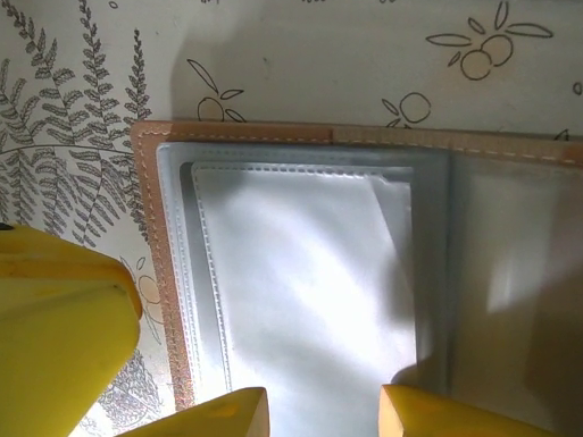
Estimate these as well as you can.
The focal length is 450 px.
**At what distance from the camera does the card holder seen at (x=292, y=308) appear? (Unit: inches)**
4.1

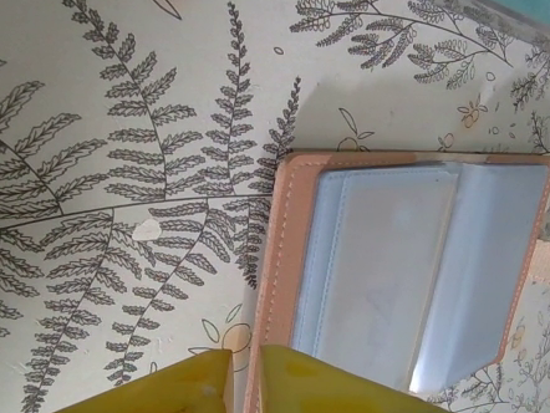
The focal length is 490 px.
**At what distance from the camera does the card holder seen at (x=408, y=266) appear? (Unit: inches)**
6.8

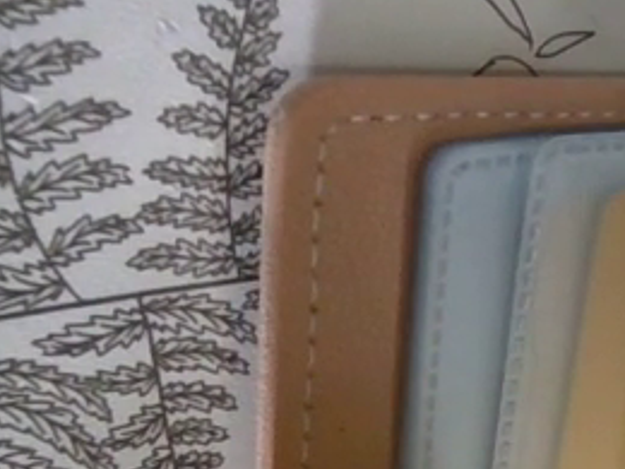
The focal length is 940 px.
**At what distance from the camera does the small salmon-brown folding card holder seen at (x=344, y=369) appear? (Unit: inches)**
3.3

